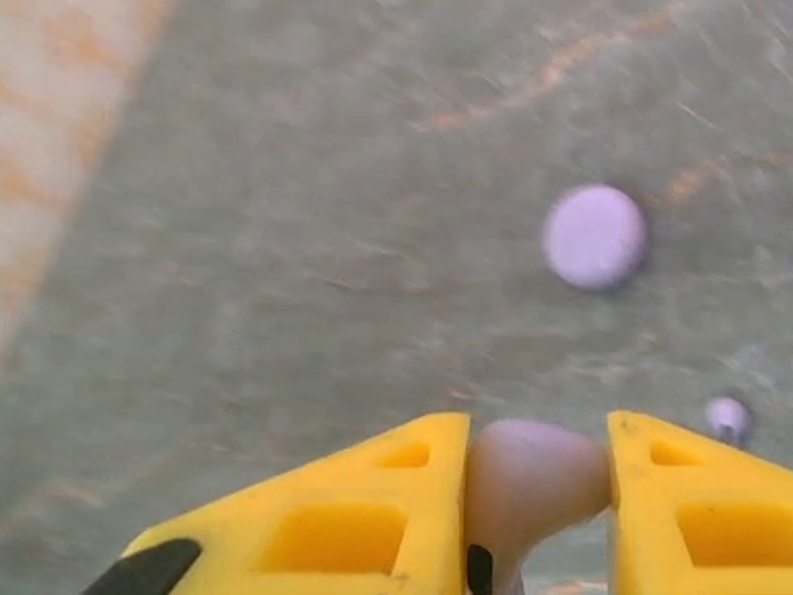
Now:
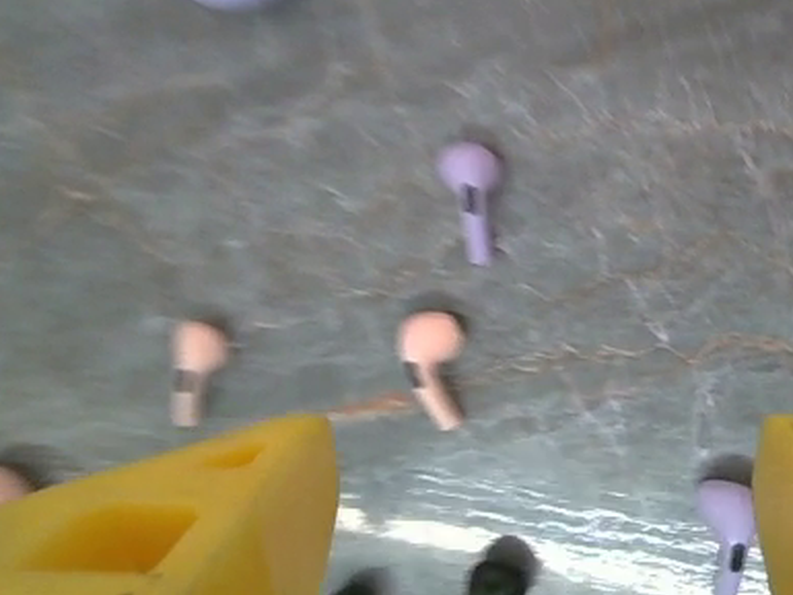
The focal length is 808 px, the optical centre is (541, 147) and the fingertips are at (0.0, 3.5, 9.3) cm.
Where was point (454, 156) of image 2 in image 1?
[718, 405]
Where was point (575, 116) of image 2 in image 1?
out of view
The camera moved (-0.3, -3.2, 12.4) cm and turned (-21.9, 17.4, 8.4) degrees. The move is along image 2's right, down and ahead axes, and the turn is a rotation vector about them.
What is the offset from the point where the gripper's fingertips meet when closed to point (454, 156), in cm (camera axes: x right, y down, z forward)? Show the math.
Match in image 1: (718, 405)
Lens distortion: small
Without the rotation = (718, 405) rotated by (21.9, -17.4, -8.4) degrees = (477, 76)
Parallax in y = 76 - 156 = -80 px
Pixels from centre = 76 - 147 = -71 px
Depth = (focal length * move down - pixels from centre * move ahead) / parallax = (808 * (-3.2) - (-71) * 12.4) / (-80) = (-2585.6 - (-880.4)) / (-80) = -1705.2 / (-80) = 21.3 cm
Right of the camera = (x - centre x) * depth / focal length = (454 - 541) * 21.3 / 808 = -2.3 cm
Down from the camera = (y - centre y) * depth / focal length = (156 - 147) * 21.3 / 808 = 0.2 cm
From the fingertips = (right, down, depth) - fingertips = (-2.3, 0.2, 21.3) - (0.0, 3.5, 9.3) = (-2.3, -3.3, 12.0) cm
Would closing now pinch that exact spot? no
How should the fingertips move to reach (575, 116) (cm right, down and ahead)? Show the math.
Match in image 1: out of view, so can't triangulate
Depth ~ 21.6 cm
Right of the camera = (x - centre x) * depth / focal length = (575 - 541) * 21.6 / 808 = 0.9 cm
Down from the camera = (y - centre y) * depth / focal length = (116 - 147) * 21.6 / 808 = -0.8 cm
From the fingertips = (right, down, depth) - fingertips = (0.9, -0.8, 21.6) - (0.0, 3.5, 9.3) = (0.9, -4.3, 12.3) cm
Would closing now pinch that exact spot? no
